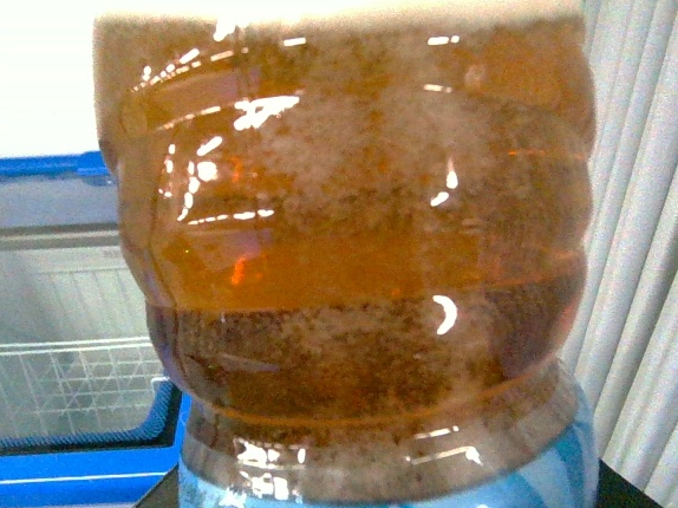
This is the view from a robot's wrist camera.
[INFO] the pleated curtain near (x=652, y=235) z distance from camera: 41.4 cm
[INFO] distance to pixel (x=23, y=151) minus distance to pixel (x=665, y=78): 45.8 cm
[INFO] farther item, pixel (x=83, y=488) vs pixel (x=575, y=265): Pixel (x=83, y=488)
[INFO] depth of pixel (x=628, y=92): 42.5 cm
[INFO] pixel (x=552, y=330) depth estimate: 9.9 cm
